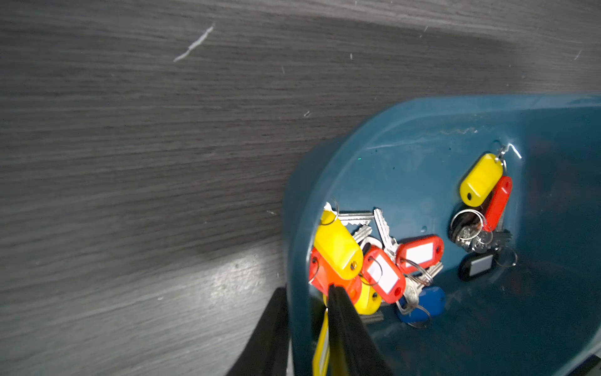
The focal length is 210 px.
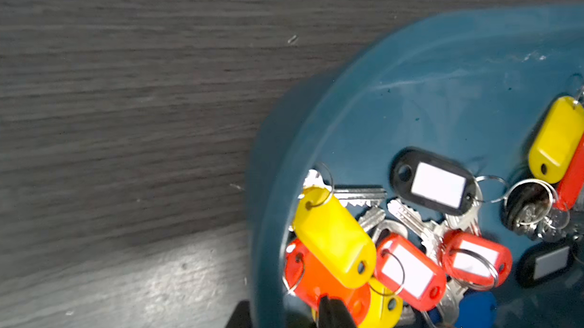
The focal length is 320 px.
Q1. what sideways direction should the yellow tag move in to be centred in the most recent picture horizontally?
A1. left

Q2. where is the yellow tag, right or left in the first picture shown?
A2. right

